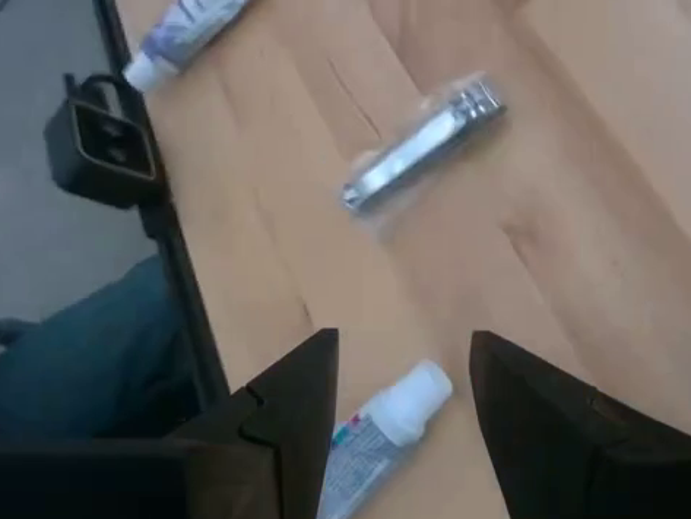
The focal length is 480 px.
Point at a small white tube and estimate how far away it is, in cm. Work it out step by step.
Pixel: (377, 437)
Edges: (351, 419), (398, 465)
Size in the image = √((398 − 351)² + (465 − 419)²) = 66 px
True size ≈ 2.4 cm
Depth = focal length × true size / size in the image = 480 × 2.4 / 66 = 17.5 cm
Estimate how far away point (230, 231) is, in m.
0.25
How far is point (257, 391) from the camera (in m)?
0.07
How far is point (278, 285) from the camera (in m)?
0.23
